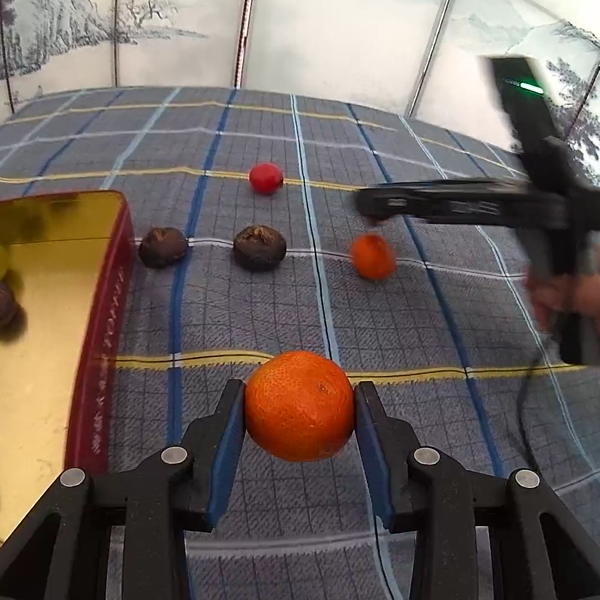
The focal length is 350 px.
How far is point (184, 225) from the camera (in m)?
0.279
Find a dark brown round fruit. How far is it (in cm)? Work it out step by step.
Pixel: (261, 247)
Edge pixels: (233, 248), (286, 248)
Apparent span = 286 − 233 = 53 px
Real span ≈ 3.9 cm
Depth = focal length × real span ÷ apparent span = 350 × 3.9 ÷ 53 = 25.8 cm
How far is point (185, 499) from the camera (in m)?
0.064
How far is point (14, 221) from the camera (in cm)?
21.1
